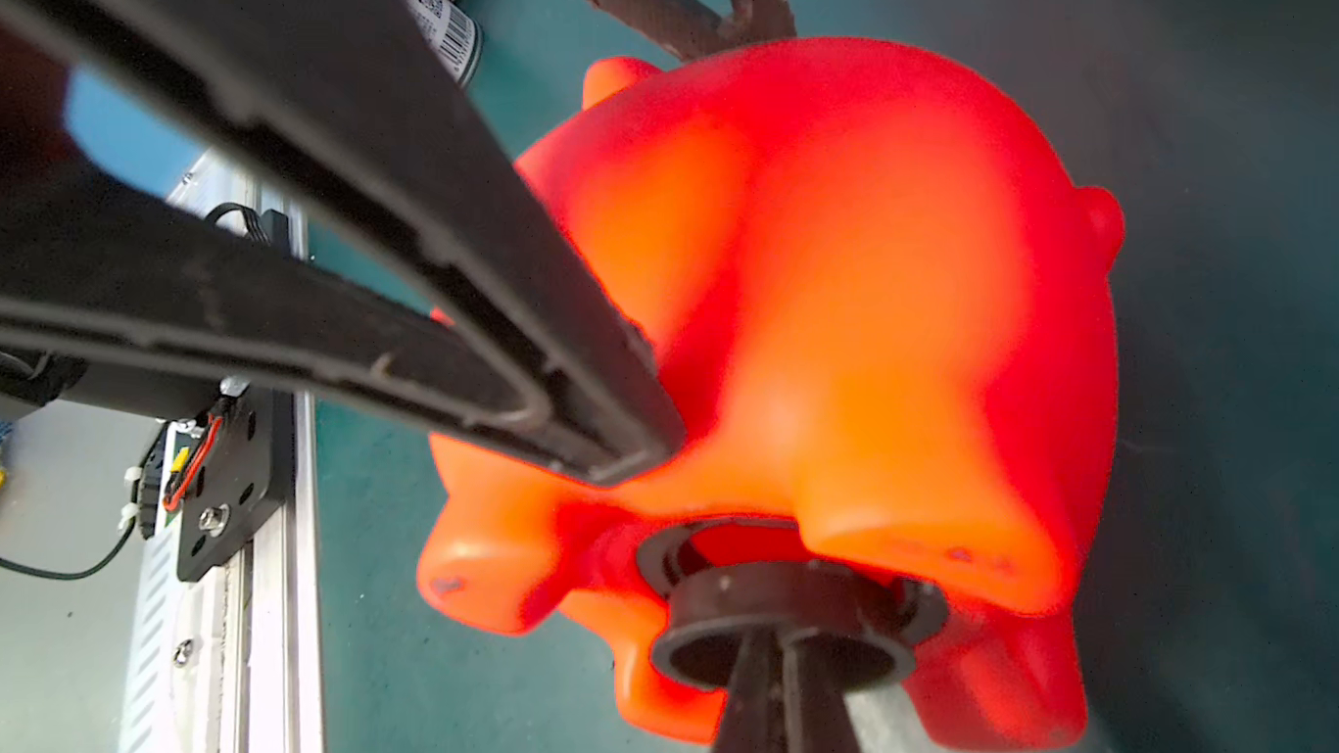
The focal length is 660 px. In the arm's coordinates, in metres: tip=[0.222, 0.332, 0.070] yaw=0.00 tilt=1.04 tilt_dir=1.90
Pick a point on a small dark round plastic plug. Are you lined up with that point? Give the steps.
Small dark round plastic plug: at (854, 653)
Going straight down, the gripper lands at: (904, 677)
Gap right in the image ≈ 0.013 m (measured parallel to the ground, though from here the point appears left of the landing spot)
Gap up in the image ≈ 0.002 m
Image right, in the arm's axes = (cos(yaw), sin(yaw)) = (cos(0.00), sin(0.00)) = (1.000, 0.000)
Image up, in the arm's axes = (-sin(yaw), cos(yaw)) = (0.000, 1.000)
Move = gap right × image right + gap up × image up = 0.013 × (1.000, 0.000) + 0.002 × (0.000, 1.000) = (0.013, 0.002) m
Target = tip + move = (0.222, 0.332) + (0.013, 0.002) = (0.235, 0.334) m
Distance to move = √(0.013² + 0.002²) = 0.013 m
Lined up (within 0.02 m)? 0.013 < 0.02, so yes
